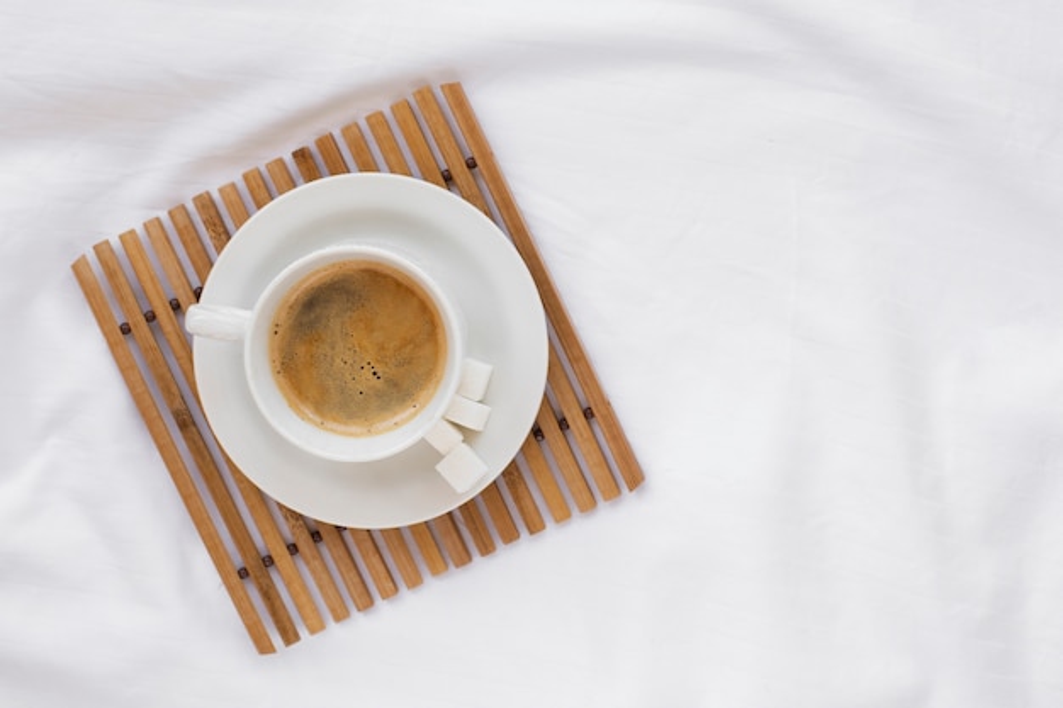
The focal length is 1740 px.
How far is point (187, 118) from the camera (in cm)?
76.2
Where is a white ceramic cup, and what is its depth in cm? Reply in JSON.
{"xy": [264, 376], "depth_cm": 70.5}
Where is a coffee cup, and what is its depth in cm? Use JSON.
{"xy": [348, 352], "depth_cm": 72.6}
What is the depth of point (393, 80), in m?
0.759
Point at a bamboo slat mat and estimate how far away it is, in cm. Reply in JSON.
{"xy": [267, 532], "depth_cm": 75.7}
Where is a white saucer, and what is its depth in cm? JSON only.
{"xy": [452, 265], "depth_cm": 72.5}
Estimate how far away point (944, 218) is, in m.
0.763
